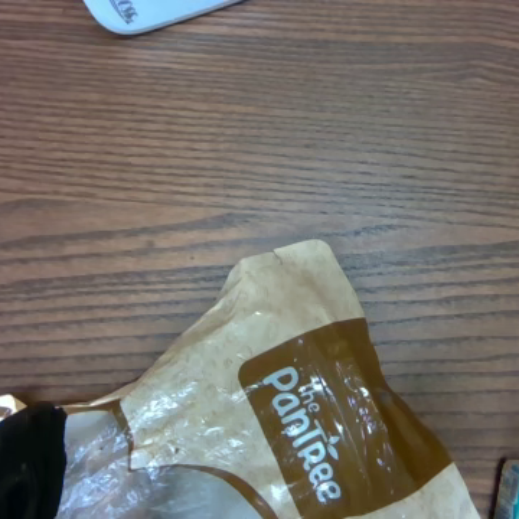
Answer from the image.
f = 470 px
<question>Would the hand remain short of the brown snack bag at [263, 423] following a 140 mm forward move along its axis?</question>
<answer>no</answer>
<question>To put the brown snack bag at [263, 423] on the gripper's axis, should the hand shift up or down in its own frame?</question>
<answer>down</answer>
